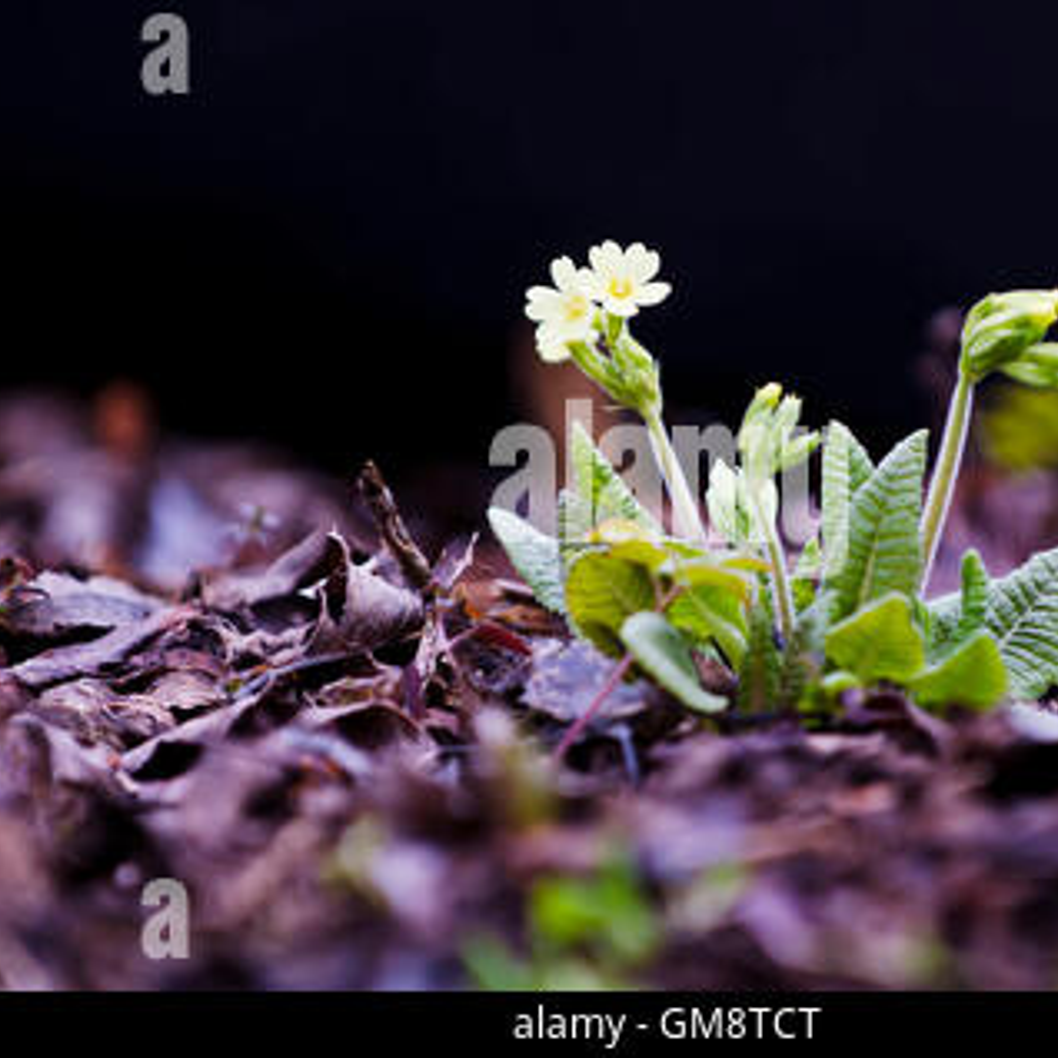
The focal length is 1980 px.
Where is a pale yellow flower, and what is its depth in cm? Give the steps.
Location: (560, 311)
Edge pixels: (553, 360), (567, 257)
Span in the image = sqrt((567 - 553)^2 + (360 - 257)^2) = 104 px
Actual span ≈ 2.2 cm
Depth = focal length * actual span / span in the image = 1980 * 2.2 / 104 = 41.9 cm
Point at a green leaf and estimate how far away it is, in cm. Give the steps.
Location: (883, 530)
Edge pixels: (840, 617), (919, 430)
Span in the image = sqrt((919 - 840)^2 + (617 - 430)^2) = 203 px
Actual span ≈ 4.2 cm
Depth = focal length * actual span / span in the image = 1980 * 4.2 / 203 = 41.0 cm
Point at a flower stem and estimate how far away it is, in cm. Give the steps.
Location: (946, 477)
Edge pixels: (919, 597), (966, 377)
Span in the image = sqrt((966 - 919)^2 + (597 - 377)^2) = 225 px
Actual span ≈ 4.8 cm
Depth = focal length * actual span / span in the image = 1980 * 4.8 / 225 = 42.2 cm
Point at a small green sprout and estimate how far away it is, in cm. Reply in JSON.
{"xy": [850, 543], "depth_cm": 41.4}
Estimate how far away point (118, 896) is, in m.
0.34
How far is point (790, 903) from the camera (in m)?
0.32
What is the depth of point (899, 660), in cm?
38.8
